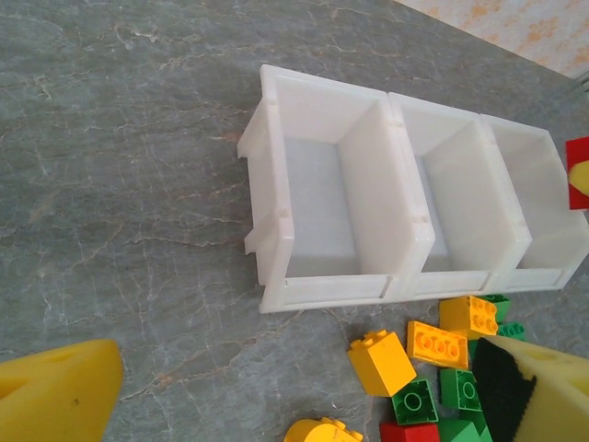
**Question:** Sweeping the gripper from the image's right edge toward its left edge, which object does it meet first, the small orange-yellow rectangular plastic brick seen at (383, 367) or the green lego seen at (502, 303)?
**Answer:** the green lego

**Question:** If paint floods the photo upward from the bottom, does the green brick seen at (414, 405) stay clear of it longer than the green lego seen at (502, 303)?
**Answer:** no

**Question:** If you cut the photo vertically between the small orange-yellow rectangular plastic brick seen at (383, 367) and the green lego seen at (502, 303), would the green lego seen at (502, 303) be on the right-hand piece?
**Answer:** yes

